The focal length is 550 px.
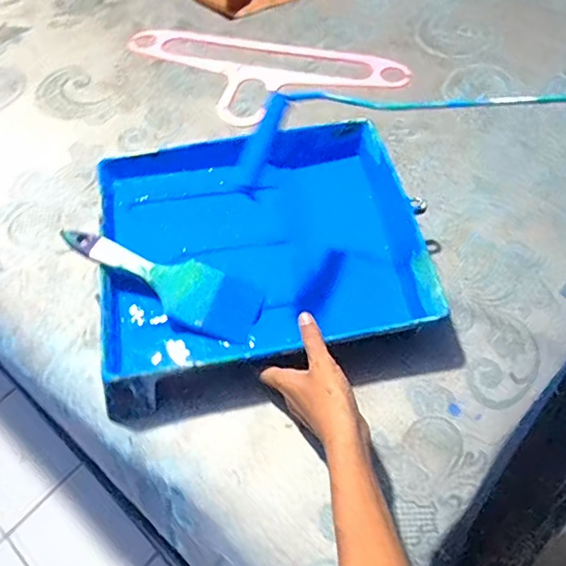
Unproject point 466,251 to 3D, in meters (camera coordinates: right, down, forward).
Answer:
(0.216, -0.037, 0.640)

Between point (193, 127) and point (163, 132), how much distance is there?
4.2cm

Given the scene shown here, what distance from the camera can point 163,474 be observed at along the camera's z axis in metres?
0.526

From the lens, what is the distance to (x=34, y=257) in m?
0.656

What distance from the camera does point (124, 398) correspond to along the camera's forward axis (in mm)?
517

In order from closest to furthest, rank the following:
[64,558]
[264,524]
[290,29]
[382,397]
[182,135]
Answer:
[264,524]
[382,397]
[182,135]
[290,29]
[64,558]

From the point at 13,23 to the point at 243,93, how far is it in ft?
1.370

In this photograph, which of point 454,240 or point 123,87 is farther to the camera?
point 123,87

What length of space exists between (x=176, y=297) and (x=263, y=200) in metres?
0.168

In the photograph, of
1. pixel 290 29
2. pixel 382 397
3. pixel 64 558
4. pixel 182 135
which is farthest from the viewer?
pixel 64 558

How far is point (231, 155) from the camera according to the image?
66.3 cm

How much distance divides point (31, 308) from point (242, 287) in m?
0.246

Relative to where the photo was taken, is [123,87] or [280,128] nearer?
[280,128]

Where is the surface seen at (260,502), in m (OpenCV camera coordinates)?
(-0.020, 0.201, 0.500)

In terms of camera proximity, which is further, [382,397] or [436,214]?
[436,214]

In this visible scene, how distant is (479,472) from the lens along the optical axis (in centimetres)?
53.2

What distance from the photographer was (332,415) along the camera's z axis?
1.456 ft

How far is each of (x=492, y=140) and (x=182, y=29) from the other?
0.509m

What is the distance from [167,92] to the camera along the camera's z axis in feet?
2.634

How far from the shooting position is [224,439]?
0.528 m

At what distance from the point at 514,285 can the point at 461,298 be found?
66 mm

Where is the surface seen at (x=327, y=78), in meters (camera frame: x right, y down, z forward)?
(0.066, -0.301, 0.804)

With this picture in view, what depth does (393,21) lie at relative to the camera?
853mm
